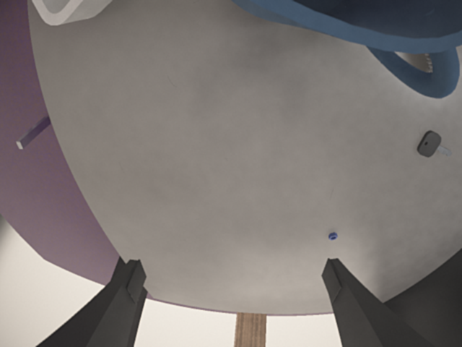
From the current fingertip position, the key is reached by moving 0.178 meters to the right, 0.064 meters up and 0.054 meters forward.
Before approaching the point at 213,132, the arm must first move 0.015 meters to the left and 0.058 meters up.
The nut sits 0.165 meters from the gripper's fingertips.
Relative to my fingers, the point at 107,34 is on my left.
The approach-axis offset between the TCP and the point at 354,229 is 0.101 meters.
